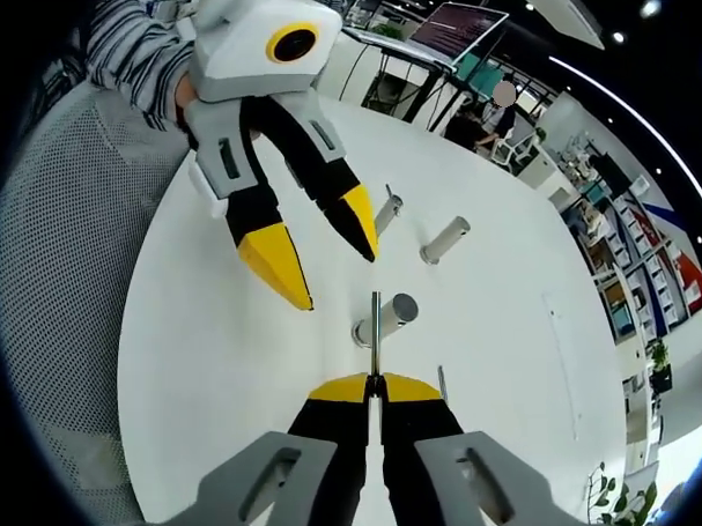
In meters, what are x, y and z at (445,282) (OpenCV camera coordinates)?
(0.108, 0.022, 0.264)

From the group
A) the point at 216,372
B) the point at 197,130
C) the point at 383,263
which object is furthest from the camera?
the point at 383,263

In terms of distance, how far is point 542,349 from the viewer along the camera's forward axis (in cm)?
27.1

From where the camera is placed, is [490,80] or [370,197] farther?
[490,80]

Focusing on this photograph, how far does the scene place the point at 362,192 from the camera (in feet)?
0.493

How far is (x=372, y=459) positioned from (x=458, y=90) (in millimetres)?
1953

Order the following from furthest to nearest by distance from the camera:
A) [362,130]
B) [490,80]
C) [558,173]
[558,173]
[490,80]
[362,130]

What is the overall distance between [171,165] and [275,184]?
14.3 centimetres

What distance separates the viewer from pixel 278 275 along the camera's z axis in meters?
0.110

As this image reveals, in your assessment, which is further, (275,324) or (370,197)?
(370,197)

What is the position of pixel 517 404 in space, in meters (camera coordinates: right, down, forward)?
(0.197, 0.169, 0.207)

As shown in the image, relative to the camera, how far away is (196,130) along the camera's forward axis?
3.66 inches

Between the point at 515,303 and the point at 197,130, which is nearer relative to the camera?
the point at 197,130

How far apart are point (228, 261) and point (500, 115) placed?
8.052 feet

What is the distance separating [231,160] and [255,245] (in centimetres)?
4.7

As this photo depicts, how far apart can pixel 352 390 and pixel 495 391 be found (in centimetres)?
21.6

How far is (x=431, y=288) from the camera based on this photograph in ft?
0.826

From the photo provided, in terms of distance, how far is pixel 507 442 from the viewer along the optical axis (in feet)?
0.575

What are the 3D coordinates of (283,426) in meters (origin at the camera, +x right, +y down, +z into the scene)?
(-0.048, 0.112, 0.138)

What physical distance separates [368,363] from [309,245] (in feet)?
0.385

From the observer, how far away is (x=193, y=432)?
111 mm

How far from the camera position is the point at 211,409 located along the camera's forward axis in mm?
126

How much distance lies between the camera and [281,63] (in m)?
0.094
